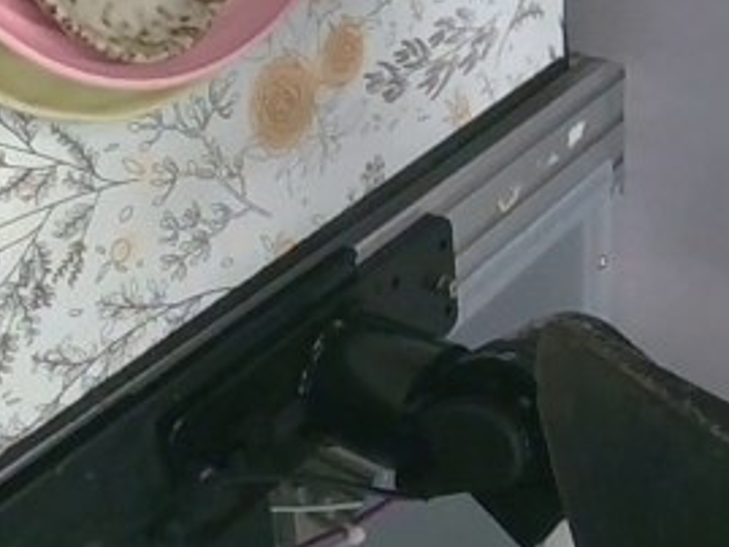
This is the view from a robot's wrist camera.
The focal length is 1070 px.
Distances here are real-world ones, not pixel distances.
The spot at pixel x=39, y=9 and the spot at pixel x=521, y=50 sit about 329 millimetres from each other.
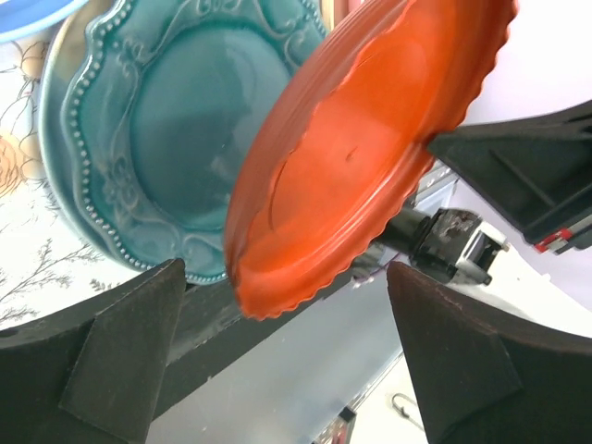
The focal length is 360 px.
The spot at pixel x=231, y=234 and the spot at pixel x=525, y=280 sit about 416 millimetres from each other.
